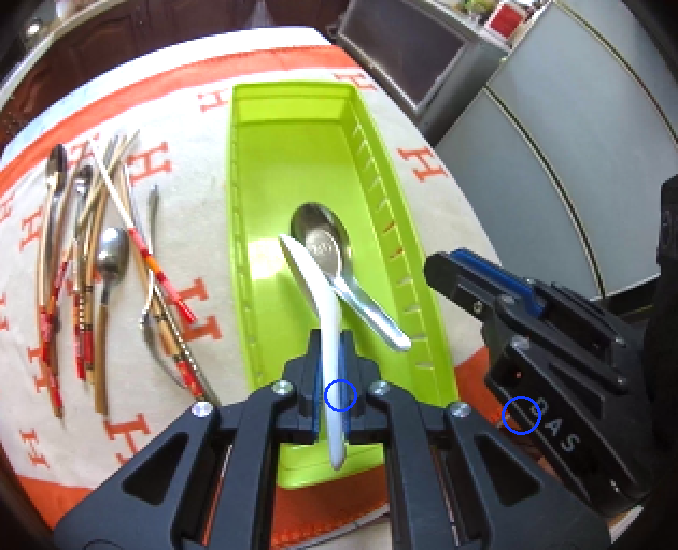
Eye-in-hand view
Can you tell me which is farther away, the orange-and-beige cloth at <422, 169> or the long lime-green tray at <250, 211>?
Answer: orange-and-beige cloth
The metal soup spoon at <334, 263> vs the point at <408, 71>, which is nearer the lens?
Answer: metal soup spoon at <334, 263>
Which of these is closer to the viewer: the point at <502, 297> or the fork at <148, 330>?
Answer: point at <502, 297>
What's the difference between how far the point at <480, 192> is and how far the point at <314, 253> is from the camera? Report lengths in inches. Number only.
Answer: 15.4
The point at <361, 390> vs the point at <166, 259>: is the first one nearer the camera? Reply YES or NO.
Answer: YES
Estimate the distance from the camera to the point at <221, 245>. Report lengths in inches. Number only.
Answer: 7.1
